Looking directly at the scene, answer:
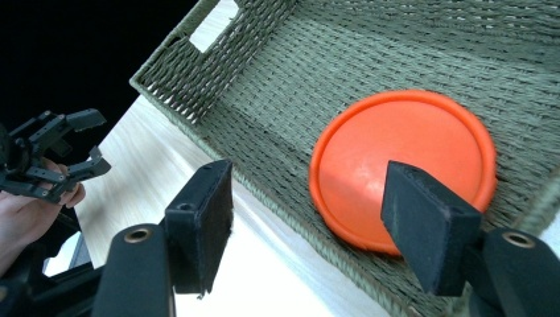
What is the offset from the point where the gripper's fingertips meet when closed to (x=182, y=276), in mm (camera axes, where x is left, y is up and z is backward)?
(33, -24, 40)

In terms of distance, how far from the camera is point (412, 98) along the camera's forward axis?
0.850ft

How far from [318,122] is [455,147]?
0.459 feet

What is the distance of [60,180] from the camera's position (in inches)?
13.08

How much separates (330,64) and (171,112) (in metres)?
0.200

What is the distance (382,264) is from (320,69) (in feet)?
0.778

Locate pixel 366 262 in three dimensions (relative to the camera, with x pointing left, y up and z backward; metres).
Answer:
(-0.073, -0.087, -0.239)

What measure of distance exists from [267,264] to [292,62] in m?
0.259

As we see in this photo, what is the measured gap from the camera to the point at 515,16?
0.807ft

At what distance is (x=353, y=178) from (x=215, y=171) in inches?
7.38

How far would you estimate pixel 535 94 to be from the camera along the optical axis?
0.762 ft

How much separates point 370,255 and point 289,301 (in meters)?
0.085

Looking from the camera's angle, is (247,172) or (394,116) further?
(247,172)

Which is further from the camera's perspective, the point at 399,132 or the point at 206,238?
the point at 399,132

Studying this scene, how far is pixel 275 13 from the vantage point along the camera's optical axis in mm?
417

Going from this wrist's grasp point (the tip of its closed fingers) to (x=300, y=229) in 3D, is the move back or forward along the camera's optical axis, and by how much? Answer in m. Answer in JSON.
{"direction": "forward", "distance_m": 0.041}

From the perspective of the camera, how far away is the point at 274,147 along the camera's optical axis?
1.120 feet

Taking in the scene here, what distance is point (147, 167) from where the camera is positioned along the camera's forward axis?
1.532 ft

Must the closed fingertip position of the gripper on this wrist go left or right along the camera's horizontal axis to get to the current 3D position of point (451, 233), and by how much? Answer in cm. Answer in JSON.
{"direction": "right", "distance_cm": 3.2}

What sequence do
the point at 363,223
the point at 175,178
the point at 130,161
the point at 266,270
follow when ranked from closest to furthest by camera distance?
the point at 363,223 < the point at 266,270 < the point at 175,178 < the point at 130,161

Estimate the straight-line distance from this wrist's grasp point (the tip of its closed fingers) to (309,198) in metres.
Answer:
0.182

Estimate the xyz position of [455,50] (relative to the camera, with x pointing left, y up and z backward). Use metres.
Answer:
(-0.173, 0.106, -0.281)

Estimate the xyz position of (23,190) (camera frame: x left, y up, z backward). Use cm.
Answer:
(29.6, -3.7, -32.9)

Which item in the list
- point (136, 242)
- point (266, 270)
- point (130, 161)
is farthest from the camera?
point (130, 161)

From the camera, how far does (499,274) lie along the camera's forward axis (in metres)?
0.057

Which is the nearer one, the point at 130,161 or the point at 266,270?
the point at 266,270

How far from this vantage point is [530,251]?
0.062m
